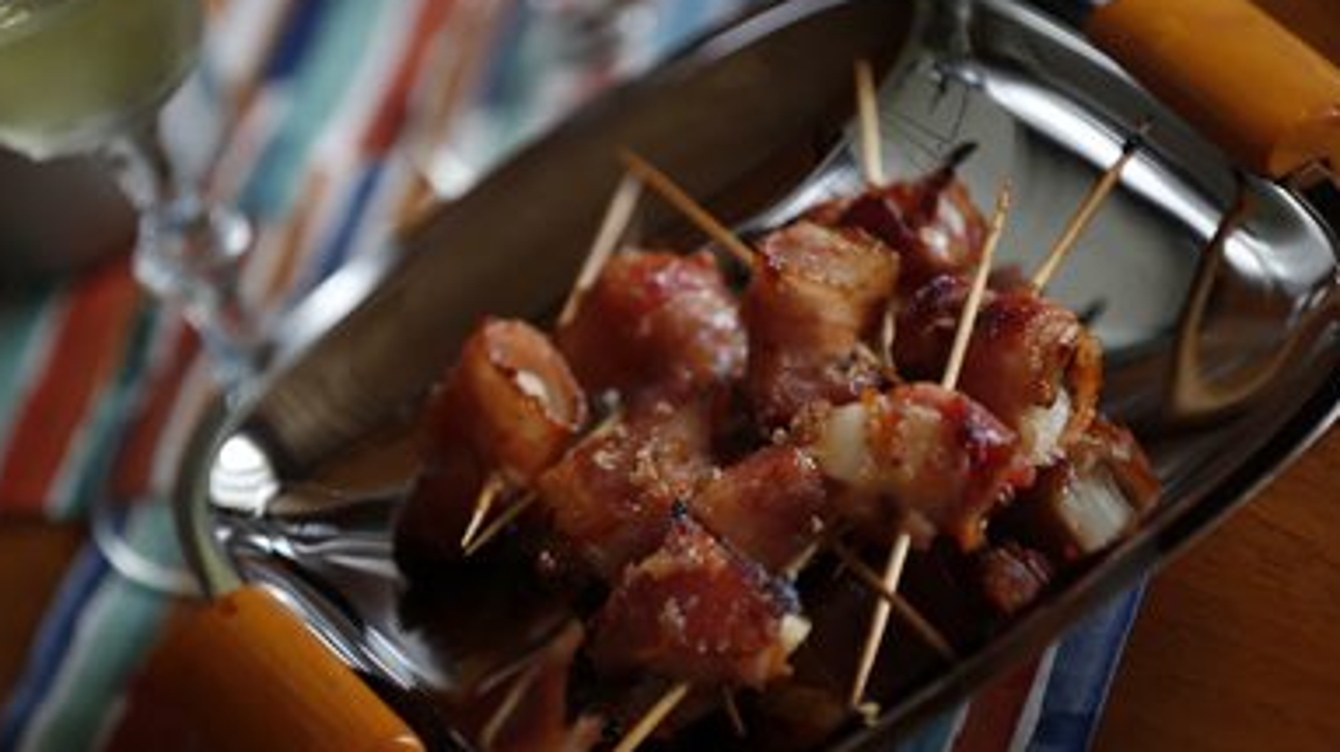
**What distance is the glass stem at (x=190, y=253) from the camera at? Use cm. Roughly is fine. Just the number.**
67

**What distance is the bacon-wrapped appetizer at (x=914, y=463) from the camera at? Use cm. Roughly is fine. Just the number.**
53

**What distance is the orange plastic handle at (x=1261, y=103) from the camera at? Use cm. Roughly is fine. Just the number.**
54

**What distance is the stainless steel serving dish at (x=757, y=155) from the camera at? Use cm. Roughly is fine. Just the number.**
61

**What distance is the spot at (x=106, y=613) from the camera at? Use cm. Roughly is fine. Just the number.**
64

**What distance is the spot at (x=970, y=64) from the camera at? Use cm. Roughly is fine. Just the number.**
59

